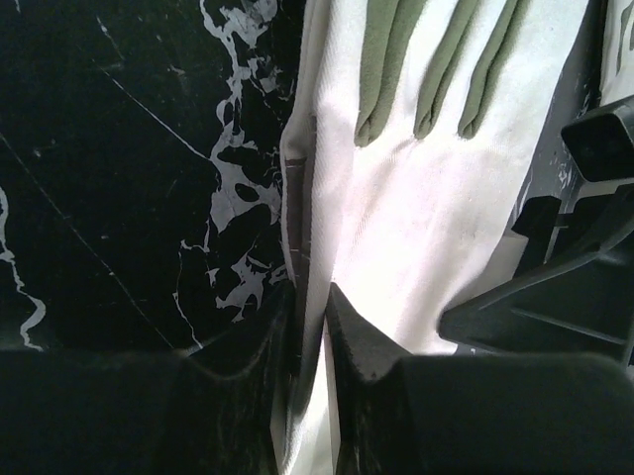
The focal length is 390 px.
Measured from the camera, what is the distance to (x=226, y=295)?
0.13 meters

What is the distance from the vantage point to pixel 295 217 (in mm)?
137

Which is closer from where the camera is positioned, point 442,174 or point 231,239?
point 231,239

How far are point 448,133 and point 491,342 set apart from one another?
10.0 centimetres

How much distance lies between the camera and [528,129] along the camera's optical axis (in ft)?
0.67

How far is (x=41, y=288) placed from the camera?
0.307 ft

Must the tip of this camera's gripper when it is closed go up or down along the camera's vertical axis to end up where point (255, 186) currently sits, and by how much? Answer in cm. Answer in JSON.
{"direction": "up", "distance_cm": 3.6}

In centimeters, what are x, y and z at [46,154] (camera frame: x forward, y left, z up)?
(8.6, 5.9, 1.9)

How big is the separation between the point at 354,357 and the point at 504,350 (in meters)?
0.14

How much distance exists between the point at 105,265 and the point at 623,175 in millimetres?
277

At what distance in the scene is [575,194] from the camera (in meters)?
0.41

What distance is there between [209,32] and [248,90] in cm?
1.9

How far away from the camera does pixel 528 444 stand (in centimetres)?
2.9

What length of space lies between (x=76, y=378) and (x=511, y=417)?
36 mm

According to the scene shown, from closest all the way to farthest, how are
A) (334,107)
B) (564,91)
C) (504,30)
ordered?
(334,107) → (504,30) → (564,91)

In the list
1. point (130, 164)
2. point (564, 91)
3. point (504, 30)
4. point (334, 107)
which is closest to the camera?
point (130, 164)

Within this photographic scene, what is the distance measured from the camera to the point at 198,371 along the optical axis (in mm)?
40

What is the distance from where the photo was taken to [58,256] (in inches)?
3.71

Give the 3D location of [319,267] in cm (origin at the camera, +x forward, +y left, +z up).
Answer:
(12.8, -0.3, -0.9)

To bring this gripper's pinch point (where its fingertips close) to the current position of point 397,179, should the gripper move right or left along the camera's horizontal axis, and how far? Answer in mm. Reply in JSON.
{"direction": "right", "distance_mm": 37}

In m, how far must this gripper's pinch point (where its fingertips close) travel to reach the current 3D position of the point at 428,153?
0.08

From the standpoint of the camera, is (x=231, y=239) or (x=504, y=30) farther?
(x=504, y=30)

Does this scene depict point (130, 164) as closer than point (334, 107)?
Yes

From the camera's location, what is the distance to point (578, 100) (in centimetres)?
32.2

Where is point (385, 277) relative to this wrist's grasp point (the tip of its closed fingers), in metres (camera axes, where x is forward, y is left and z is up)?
(0.027, -0.035, 0.002)

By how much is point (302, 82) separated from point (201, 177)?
44mm

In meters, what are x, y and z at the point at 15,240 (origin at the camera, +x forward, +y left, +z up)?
(0.087, 0.067, 0.000)
